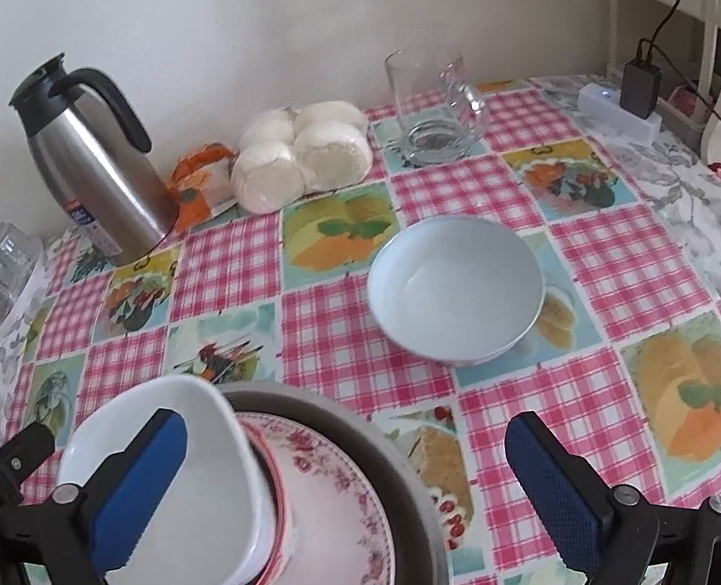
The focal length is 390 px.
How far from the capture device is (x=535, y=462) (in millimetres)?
88

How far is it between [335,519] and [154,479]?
133 millimetres

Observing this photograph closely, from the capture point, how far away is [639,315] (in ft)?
0.787

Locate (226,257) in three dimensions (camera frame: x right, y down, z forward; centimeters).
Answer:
(-13.7, -3.6, 37.6)

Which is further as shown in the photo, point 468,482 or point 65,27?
point 65,27

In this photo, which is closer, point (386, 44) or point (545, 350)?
point (545, 350)

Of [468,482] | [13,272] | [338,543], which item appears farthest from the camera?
[13,272]

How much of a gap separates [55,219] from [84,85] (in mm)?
411

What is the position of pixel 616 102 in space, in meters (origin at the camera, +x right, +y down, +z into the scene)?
(0.327, -0.241, 0.363)

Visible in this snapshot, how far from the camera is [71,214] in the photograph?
356 mm

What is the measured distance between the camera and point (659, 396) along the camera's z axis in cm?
20.2

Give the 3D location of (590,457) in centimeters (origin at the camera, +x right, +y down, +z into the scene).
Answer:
(14.7, 10.4, 19.6)

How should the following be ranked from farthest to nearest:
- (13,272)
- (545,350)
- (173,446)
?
(13,272) → (545,350) → (173,446)

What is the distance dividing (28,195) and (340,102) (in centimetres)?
59.9

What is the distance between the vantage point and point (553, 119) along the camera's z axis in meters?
0.401

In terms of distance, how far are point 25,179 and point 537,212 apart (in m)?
0.787

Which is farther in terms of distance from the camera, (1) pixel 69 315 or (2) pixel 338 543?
(1) pixel 69 315

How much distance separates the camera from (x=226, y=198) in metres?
0.409

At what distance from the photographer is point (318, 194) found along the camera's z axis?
40.6cm

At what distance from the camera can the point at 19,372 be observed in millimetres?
365

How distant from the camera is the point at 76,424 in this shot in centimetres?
29.6

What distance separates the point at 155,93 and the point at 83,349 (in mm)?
373

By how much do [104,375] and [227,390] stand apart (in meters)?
0.208
